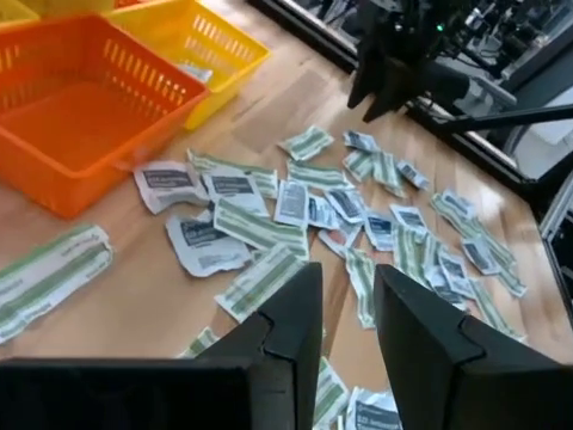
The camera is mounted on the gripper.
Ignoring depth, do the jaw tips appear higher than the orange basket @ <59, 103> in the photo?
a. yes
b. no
b. no
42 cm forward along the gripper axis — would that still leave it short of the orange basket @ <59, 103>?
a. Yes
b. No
b. No
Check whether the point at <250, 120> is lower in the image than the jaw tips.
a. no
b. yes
a. no
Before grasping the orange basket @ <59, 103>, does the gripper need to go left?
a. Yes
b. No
a. Yes
